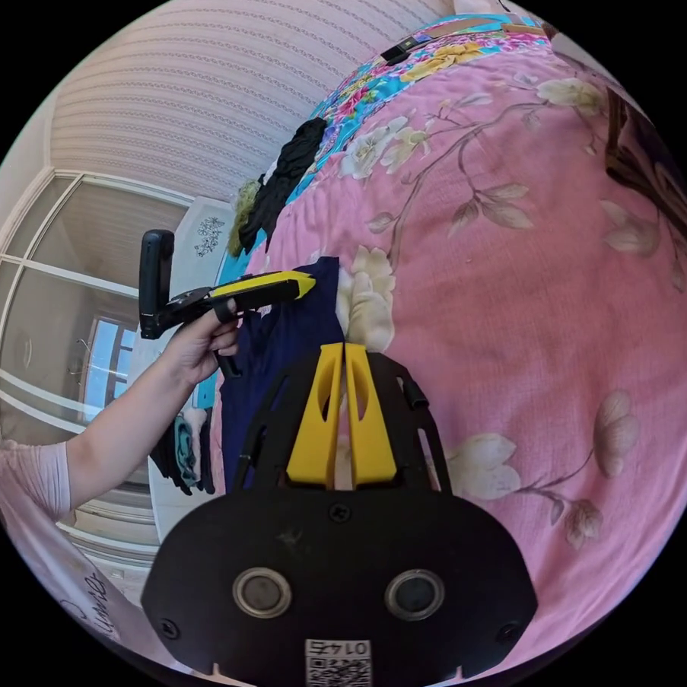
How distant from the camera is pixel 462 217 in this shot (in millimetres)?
119

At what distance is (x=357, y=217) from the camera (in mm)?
207

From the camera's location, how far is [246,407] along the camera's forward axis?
0.359 meters

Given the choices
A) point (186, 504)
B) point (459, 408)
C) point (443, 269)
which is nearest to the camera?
point (459, 408)

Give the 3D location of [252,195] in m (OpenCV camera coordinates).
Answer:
(-0.439, -0.725, 0.851)

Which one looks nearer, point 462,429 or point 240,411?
point 462,429

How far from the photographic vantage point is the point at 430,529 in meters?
0.039

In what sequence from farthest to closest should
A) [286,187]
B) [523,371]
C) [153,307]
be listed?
[286,187], [153,307], [523,371]

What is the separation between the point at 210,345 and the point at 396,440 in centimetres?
22.0

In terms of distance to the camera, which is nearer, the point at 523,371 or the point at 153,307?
the point at 523,371

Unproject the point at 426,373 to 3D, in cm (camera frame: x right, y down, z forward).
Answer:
(5.0, 1.8, 12.4)

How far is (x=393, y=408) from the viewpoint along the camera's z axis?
8.0 cm

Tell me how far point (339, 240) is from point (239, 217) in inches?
40.05

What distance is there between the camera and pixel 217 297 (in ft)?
0.623

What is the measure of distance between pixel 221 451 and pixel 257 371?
0.326 meters

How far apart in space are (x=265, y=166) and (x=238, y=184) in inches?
10.44

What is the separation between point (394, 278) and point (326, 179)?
259mm

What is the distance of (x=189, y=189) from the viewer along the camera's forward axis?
116.6cm

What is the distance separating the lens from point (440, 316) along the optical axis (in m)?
0.125

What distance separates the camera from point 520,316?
3.42 inches

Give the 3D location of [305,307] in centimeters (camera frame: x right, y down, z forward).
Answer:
(-4.5, -4.2, 24.8)

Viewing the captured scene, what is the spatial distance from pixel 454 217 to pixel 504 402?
12.2 cm

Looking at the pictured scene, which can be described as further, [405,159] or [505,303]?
[405,159]
